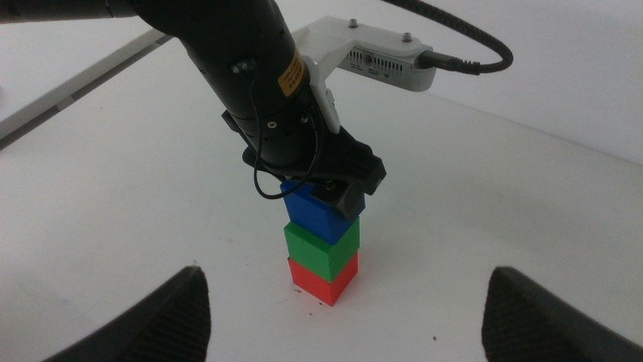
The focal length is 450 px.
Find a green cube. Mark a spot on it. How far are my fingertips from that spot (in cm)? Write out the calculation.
Where the fingertips would meet: pixel (347, 301), depth ~ 11.9 cm
Green cube: pixel (325, 257), depth ~ 39.5 cm
Ahead = object depth - fingertip depth = 39.5 - 11.9 = 27.6 cm
Right of the fingertips ~ -0.4 cm
Down from the fingertips ~ 3.6 cm
Distance = sqrt(ahead**2 + right**2 + down**2) = sqrt(27.6**2 + (-0.4)**2 + 3.6**2) = 27.8 cm
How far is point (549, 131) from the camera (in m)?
0.602
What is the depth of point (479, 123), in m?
0.628
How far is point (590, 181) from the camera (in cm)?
55.5
